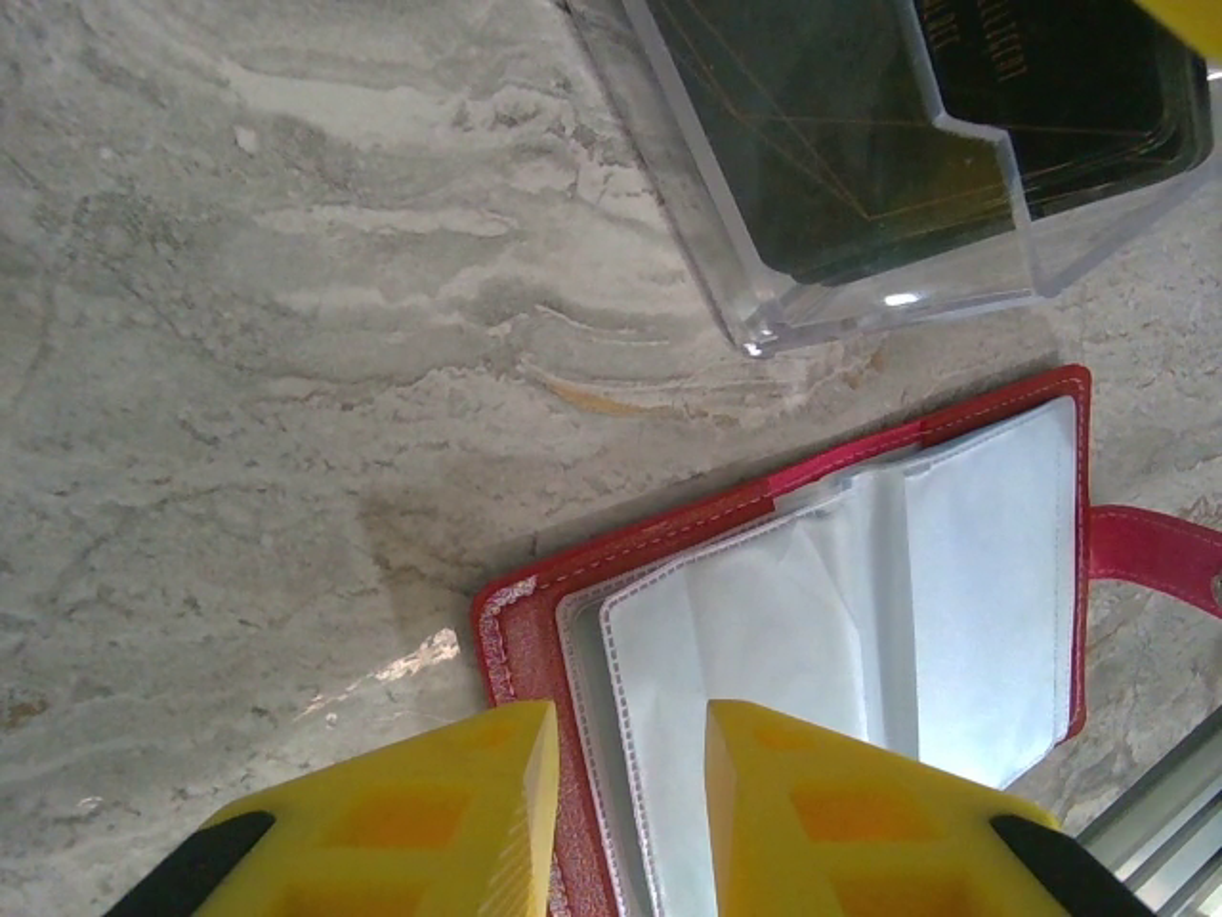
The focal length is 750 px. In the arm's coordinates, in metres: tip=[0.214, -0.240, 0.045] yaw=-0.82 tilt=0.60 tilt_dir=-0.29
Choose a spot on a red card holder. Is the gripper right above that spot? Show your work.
Red card holder: pixel (1169, 554)
Spot straight below the gripper: (536, 658)
Offset right in the image: about 0.158 m
Offset up in the image: about -0.002 m
Image right, in the arm's axes = (cos(yaw), sin(yaw)) = (cos(-0.82), sin(-0.82)) = (0.682, -0.731)
Image up, in the arm's axes = (-sin(yaw), cos(yaw)) = (0.731, 0.682)
Move = offset right * image right + offset up * image up = 0.158 * (0.682, -0.731) + (-0.002) * (0.731, 0.682) = (0.106, -0.117) m
New position = tip + move = (0.214, -0.240) + (0.106, -0.117) = (0.320, -0.357) m
Distance to move = sqrt(0.106^2 + (-0.117)^2) = 0.158 m
Lined up (within 0.02 m)? 0.158 >= 0.02, so no
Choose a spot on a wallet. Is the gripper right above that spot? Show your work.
Wallet: pixel (884, 591)
Spot straight below the gripper: (536, 658)
Offset right in the image: about 0.075 m
Offset up in the image: about -0.002 m
Image right, in the arm's axes = (cos(yaw), sin(yaw)) = (cos(-0.82), sin(-0.82)) = (0.682, -0.731)
Image up, in the arm's axes = (-sin(yaw), cos(yaw)) = (0.731, 0.682)
Move = offset right * image right + offset up * image up = 0.075 * (0.682, -0.731) + (-0.002) * (0.731, 0.682) = (0.050, -0.056) m
New position = tip + move = (0.214, -0.240) + (0.050, -0.056) = (0.264, -0.296) m
Distance to move = sqrt(0.050^2 + (-0.056)^2) = 0.075 m
Lined up (within 0.02 m)? 0.075 >= 0.02, so no
